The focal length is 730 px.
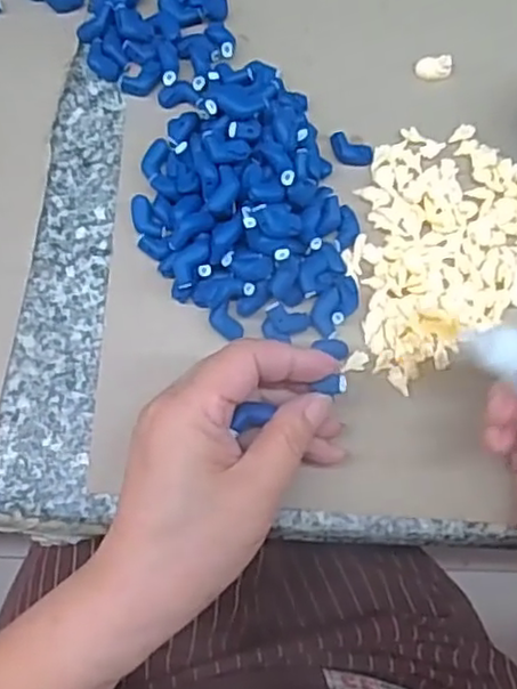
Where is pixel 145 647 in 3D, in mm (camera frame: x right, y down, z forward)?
(-42, 113, 269)

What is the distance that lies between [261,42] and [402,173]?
0.096 meters

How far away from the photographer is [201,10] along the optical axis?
1.197ft

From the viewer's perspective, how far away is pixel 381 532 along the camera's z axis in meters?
0.325

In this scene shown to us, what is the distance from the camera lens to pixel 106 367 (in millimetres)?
332

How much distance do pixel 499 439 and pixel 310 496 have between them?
0.087m

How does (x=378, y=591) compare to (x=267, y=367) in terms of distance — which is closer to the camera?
(x=267, y=367)

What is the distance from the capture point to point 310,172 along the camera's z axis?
33.9 cm

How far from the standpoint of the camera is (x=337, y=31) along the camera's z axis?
1.228ft

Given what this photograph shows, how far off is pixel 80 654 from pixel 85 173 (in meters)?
0.217

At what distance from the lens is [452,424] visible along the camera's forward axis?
1.103ft

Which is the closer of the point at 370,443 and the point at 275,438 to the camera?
the point at 275,438

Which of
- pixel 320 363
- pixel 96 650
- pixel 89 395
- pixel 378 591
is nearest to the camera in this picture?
pixel 96 650

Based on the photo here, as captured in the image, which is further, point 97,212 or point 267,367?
point 97,212

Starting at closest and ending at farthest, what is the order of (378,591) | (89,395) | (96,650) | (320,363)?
(96,650) → (320,363) → (89,395) → (378,591)

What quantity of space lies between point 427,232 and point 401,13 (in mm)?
118

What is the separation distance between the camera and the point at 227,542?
268 millimetres

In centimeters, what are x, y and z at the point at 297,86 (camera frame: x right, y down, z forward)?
(1.8, -12.6, 36.4)

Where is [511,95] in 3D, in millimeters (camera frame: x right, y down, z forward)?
(123, -122, 371)

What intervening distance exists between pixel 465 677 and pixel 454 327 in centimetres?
23.1

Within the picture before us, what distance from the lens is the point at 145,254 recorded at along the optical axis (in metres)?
0.340

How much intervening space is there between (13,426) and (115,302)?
73mm

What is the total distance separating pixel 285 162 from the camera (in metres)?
0.331
